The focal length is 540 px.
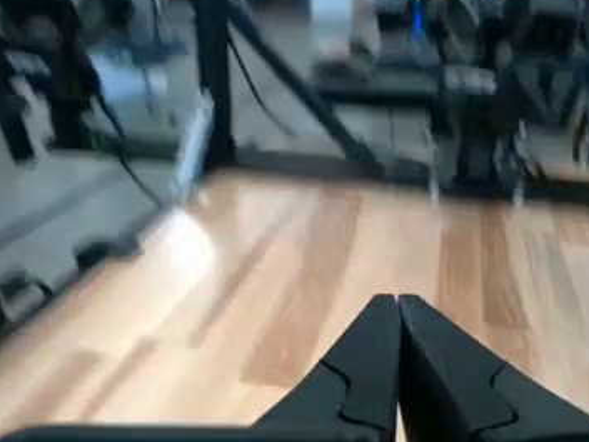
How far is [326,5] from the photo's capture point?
15.300ft

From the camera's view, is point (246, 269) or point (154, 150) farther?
point (154, 150)

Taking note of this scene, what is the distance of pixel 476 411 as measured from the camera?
60 millimetres

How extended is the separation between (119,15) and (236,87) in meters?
0.247

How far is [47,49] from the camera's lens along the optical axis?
70.7 cm

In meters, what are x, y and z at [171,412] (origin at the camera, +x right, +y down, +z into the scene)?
(-0.080, 0.126, 0.363)

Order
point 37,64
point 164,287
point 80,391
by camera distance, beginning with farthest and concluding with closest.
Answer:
point 37,64 > point 164,287 > point 80,391

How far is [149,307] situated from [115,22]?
20.99 inches

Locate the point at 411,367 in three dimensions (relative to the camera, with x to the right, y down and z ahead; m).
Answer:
(0.019, 0.023, 0.084)

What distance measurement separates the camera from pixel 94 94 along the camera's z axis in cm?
84.2

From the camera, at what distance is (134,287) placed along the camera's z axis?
1.654ft

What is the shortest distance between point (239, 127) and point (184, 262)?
29.1 cm

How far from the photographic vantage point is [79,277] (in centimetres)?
52.3

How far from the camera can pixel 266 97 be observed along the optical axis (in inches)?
29.11

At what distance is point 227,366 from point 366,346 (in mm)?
343

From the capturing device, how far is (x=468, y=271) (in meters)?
0.526

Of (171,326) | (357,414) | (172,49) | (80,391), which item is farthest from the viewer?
(172,49)

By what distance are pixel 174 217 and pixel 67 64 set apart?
296mm

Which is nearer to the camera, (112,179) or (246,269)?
(246,269)

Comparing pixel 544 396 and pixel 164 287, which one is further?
pixel 164 287

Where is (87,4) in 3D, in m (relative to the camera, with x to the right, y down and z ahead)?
(-0.280, -0.296, 0.772)

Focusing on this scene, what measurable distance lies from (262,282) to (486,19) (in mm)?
366

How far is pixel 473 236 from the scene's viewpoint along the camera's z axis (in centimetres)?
59.5
